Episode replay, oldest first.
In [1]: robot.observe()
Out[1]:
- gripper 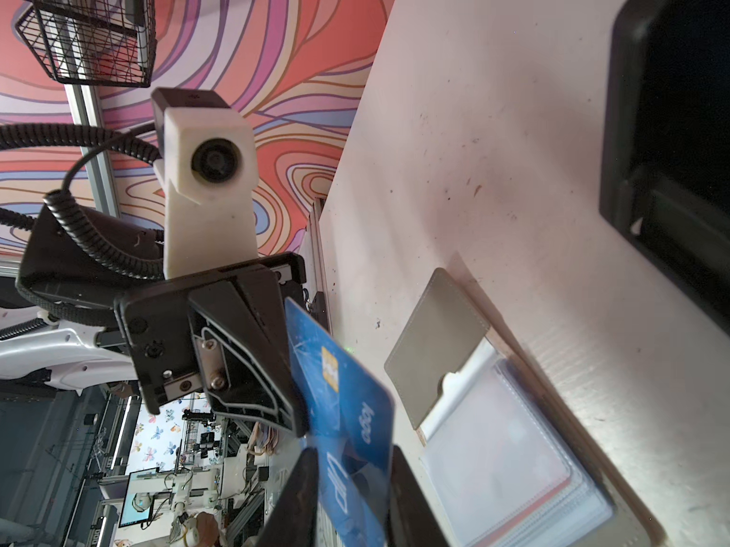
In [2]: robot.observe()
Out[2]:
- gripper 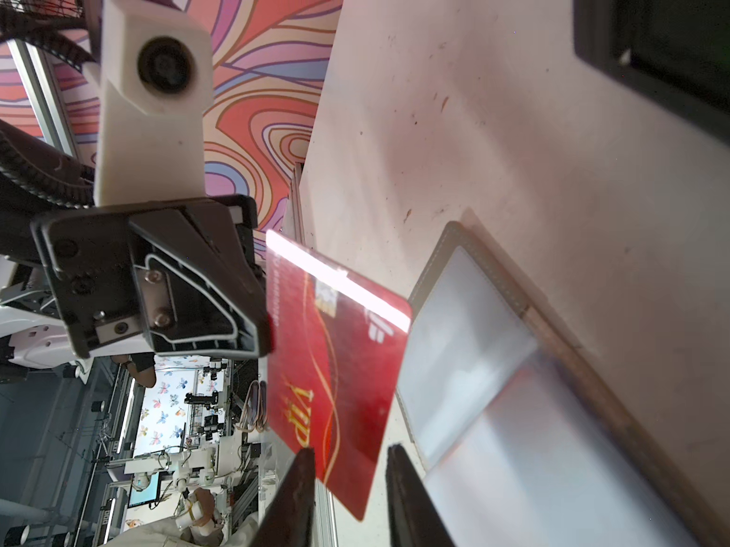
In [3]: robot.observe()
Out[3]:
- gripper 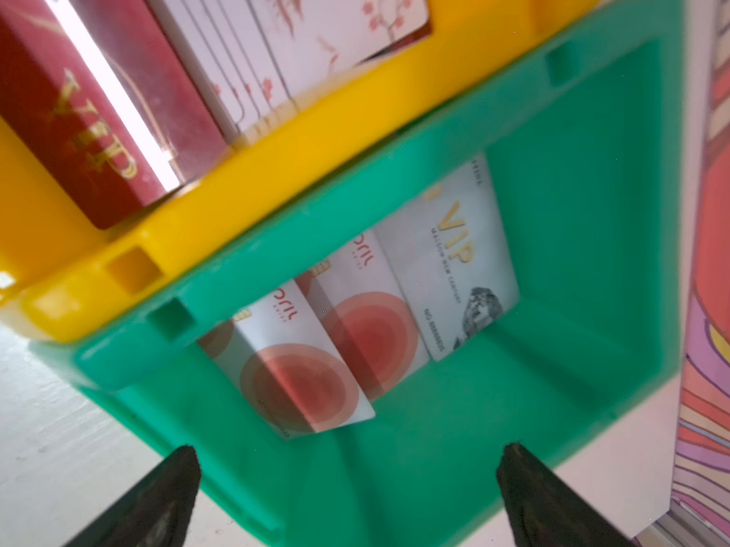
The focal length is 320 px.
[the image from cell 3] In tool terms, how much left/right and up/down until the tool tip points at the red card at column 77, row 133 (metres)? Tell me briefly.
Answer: About 0.080m to the left and 0.082m up.
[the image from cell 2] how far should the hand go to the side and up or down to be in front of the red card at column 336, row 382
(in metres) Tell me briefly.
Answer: The move is 0.003m to the left and 0.017m up.
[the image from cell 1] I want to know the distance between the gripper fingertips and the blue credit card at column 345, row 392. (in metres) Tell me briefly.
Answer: approx 0.023m
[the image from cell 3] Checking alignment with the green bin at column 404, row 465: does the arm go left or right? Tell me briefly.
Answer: Hmm, right.
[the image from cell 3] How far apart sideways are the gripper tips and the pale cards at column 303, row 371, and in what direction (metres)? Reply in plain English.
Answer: 0.019m to the left to line up with the pale cards at column 303, row 371.
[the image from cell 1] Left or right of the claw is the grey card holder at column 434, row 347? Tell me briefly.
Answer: My answer: right.
